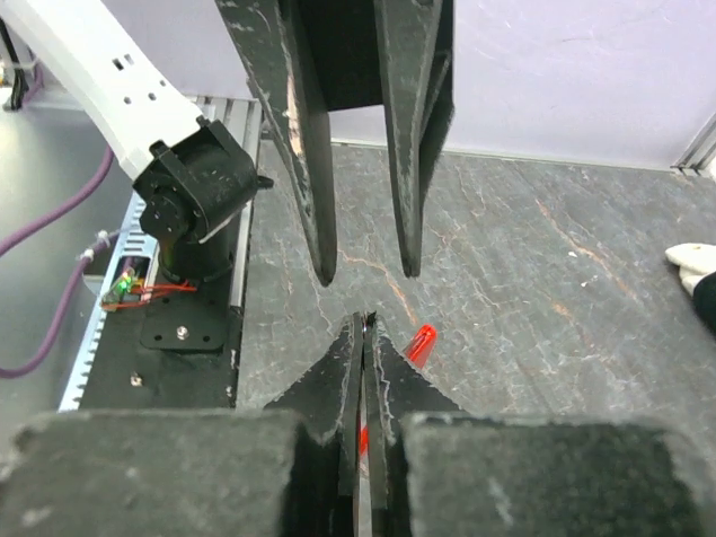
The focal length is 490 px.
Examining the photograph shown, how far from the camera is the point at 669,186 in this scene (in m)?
0.715

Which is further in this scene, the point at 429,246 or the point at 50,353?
the point at 429,246

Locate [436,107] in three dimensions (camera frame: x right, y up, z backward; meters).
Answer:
(0.030, 0.060, -0.181)

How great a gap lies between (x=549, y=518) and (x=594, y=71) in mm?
797

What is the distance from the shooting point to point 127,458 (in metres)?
0.032

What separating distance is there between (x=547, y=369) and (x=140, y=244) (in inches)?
16.63

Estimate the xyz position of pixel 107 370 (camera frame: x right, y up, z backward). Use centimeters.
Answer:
(-20.3, -8.3, -39.9)

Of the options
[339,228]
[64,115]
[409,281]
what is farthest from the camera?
[64,115]

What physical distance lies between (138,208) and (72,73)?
19.3 cm

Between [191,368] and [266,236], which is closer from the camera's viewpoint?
[191,368]

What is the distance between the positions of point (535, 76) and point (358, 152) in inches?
11.18

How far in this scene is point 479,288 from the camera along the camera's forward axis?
525mm

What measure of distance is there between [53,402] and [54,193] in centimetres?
24.7

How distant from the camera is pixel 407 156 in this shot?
0.455ft

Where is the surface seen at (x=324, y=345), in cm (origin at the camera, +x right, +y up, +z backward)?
(-3.1, -7.1, -45.0)

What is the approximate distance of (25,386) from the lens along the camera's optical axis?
0.384 meters

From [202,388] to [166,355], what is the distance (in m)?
0.044

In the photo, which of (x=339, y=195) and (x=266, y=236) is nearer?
(x=266, y=236)

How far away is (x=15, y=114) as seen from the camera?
59.4cm

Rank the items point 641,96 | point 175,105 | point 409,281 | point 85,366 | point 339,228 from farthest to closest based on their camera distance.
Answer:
1. point 641,96
2. point 339,228
3. point 409,281
4. point 85,366
5. point 175,105

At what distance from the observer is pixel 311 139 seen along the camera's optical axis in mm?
143

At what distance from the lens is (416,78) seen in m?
0.134

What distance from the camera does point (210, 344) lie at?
42.2 centimetres
